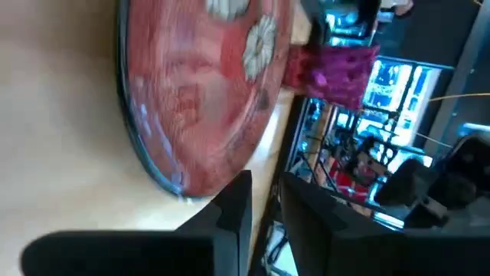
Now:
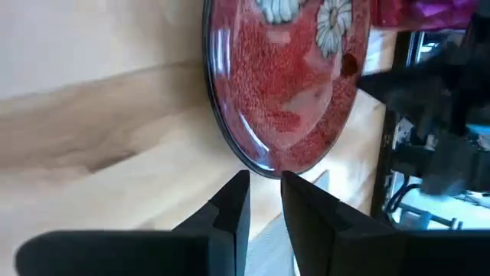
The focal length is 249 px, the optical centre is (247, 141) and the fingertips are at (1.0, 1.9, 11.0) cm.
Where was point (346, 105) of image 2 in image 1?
[254, 138]
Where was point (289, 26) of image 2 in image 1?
[223, 28]
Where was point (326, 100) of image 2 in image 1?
[239, 127]
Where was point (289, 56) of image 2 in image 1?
[217, 61]
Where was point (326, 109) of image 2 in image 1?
[237, 136]
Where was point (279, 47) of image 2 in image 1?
[210, 47]
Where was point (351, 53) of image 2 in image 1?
[267, 89]
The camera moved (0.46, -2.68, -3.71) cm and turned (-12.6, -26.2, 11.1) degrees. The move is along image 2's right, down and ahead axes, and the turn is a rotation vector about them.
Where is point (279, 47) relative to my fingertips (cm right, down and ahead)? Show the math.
Same point in image 1: (210, 47)
Lens distortion: small
Corrected for the turn = (210, 47) rotated by (12.6, 26.2, -11.1) degrees = (302, -27)
Disparity in y = -27 − 47 = -74 px
Pixels from centre = -27 − 141 = -168 px
Depth = (focal length × move down − pixels from centre × move ahead) ÷ disparity = (249 × (-2.68) − (-168) × (-3.71)) ÷ (-74) = (-667.32 − 623.28) ÷ (-74) = -1290.6 ÷ (-74) = 17.4 cm
Right of the camera = (x − centre x) × depth ÷ focal length = (279 − 247) × 17.4 ÷ 249 = 2.2 cm
Down from the camera = (y − centre y) × depth ÷ focal length = (47 − 141) × 17.4 ÷ 249 = -6.6 cm
Offset = (right, down, depth) − fingertips = (2.2, -6.6, 17.4) − (1.0, 1.9, 11.0) = (1.2, -8.5, 6.4) cm
Would closing now pinch that exact spot? no
